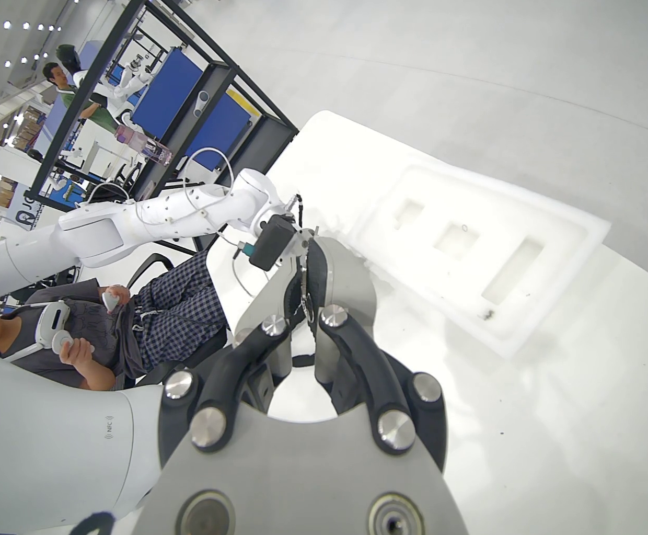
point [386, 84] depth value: 55.0 inches.
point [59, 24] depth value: 111.7 inches.
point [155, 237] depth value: 18.0 inches.
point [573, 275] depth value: 11.4 inches.
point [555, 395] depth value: 11.7 inches.
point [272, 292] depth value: 4.1 inches.
